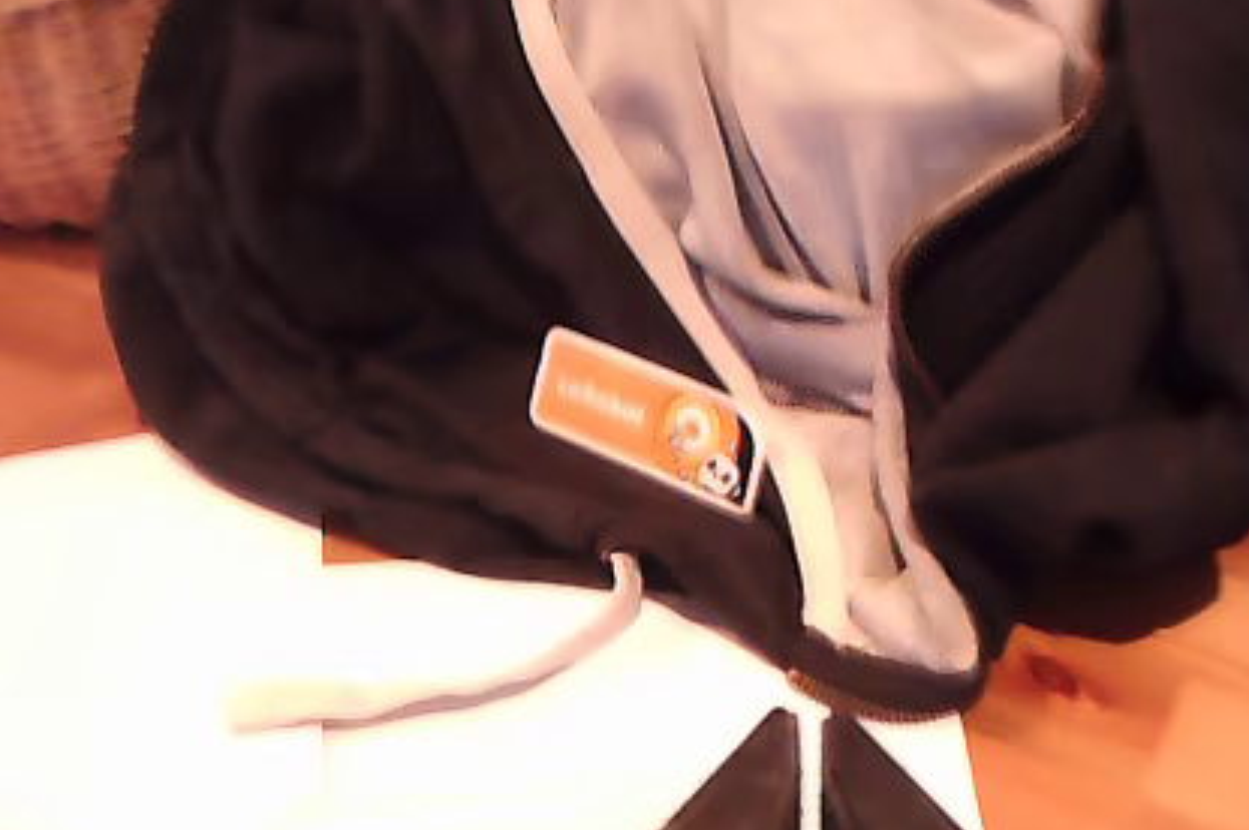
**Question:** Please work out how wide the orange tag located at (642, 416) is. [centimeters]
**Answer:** 3.7 cm

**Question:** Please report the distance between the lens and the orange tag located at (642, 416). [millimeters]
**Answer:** 465 mm

